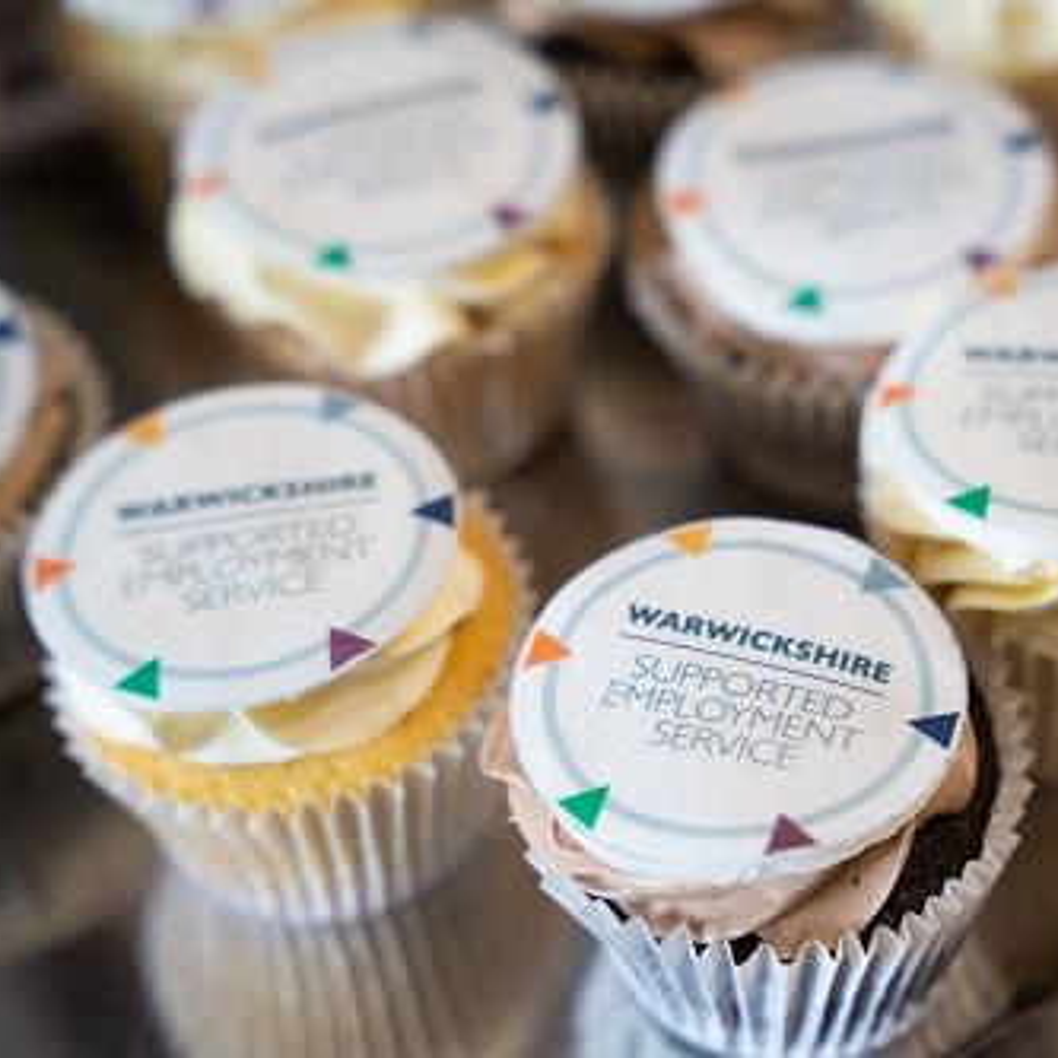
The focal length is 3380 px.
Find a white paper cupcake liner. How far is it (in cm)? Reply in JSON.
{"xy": [338, 830], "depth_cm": 41.4}
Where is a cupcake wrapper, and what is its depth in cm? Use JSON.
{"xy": [814, 973], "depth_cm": 38.7}
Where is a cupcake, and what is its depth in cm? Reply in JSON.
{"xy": [281, 646], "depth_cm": 40.3}
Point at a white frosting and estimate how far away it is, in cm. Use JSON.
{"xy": [297, 716], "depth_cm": 40.6}
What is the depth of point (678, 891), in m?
0.378
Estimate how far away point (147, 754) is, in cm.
41.2
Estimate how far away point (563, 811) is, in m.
0.378
